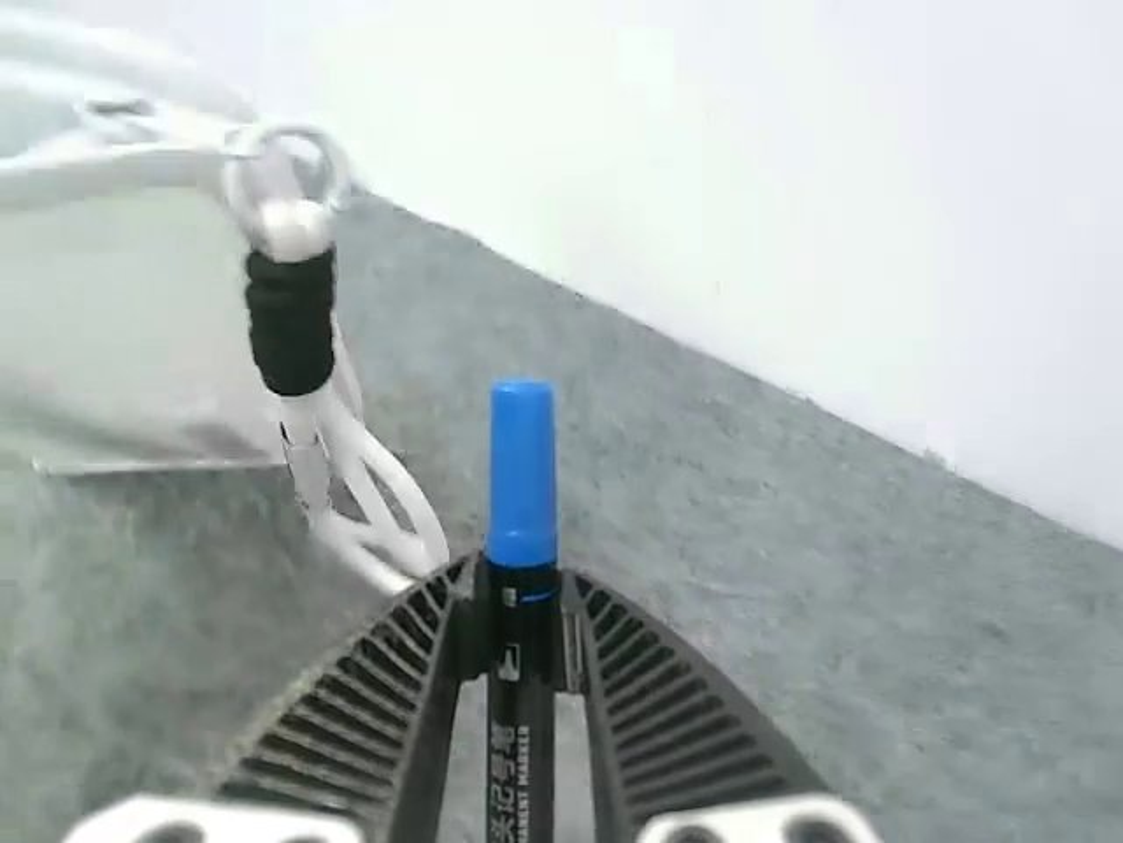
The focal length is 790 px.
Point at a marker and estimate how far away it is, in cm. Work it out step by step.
Pixel: (523, 466)
Endpoints: (490, 611), (555, 611)
Size in pixels = 555 - 490 = 65 px
Real size: about 1.0 cm
Depth = focal length * real size / size in pixels = 790 * 1.0 / 65 = 12.2 cm
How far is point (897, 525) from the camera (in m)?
0.35
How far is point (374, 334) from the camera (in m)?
0.39
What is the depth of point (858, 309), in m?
0.43
